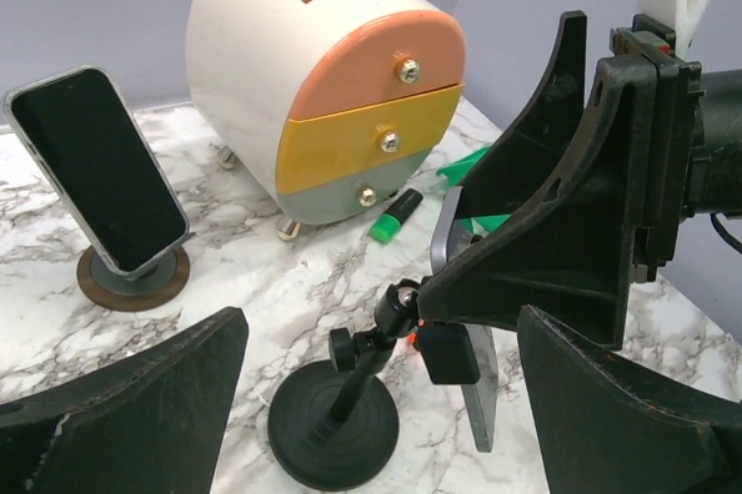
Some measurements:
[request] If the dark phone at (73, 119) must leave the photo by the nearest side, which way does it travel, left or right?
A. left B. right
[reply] A. left
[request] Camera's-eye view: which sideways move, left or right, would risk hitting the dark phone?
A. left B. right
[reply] A. left
